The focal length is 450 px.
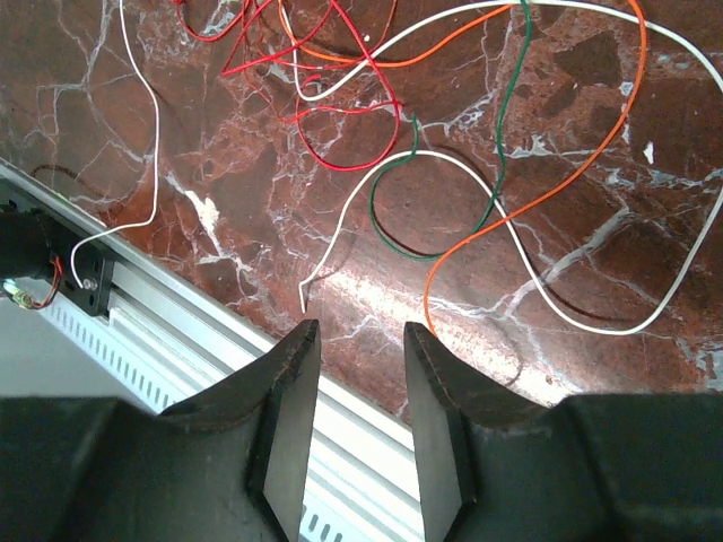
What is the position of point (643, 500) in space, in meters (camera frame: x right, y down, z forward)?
(0.019, 0.015, 0.029)

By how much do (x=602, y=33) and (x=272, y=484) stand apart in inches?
9.04

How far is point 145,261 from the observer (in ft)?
1.23

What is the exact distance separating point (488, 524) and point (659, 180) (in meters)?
0.20

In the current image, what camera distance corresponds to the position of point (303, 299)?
30.2 centimetres

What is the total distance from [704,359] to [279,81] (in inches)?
11.05

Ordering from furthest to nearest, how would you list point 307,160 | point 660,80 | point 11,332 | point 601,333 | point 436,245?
1. point 11,332
2. point 307,160
3. point 436,245
4. point 601,333
5. point 660,80

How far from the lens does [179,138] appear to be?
337mm

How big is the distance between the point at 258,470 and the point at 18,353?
57.5 centimetres

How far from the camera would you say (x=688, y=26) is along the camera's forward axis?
186mm

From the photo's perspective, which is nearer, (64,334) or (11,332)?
(64,334)

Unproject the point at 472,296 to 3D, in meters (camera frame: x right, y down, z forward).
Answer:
(0.060, 0.012, 0.247)

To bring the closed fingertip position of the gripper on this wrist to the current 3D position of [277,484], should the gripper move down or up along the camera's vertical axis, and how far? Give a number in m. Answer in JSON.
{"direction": "down", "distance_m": 0.021}

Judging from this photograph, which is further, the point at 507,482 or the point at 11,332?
the point at 11,332

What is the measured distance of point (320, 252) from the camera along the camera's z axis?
291mm

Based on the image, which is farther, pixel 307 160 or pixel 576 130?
pixel 307 160

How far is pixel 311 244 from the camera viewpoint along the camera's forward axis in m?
0.29

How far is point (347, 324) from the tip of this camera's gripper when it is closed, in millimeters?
140

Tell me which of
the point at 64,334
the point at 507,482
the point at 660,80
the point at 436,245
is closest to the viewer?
the point at 507,482

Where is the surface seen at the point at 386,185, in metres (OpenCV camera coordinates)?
(0.013, -0.052, 0.262)

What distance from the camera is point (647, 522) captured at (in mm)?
29

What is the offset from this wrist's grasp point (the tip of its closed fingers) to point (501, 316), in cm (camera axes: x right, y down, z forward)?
(8.0, 0.5, 9.2)

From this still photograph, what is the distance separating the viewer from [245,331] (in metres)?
0.33

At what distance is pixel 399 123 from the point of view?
0.25 meters

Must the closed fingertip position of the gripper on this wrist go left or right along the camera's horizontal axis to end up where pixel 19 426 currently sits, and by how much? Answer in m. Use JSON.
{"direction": "left", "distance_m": 0.020}

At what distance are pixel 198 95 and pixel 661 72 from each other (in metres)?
0.29
